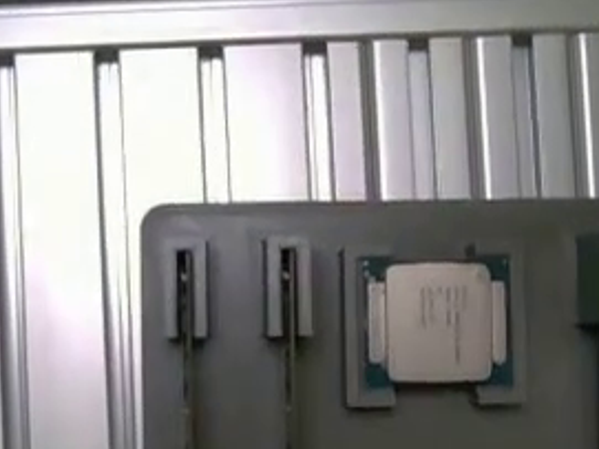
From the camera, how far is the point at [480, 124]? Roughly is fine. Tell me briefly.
Somewhere near 35 cm.

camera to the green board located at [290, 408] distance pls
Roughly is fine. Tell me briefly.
Estimated at 31 cm.

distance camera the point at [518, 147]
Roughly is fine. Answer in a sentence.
The point at [518, 147] sits about 35 cm away.

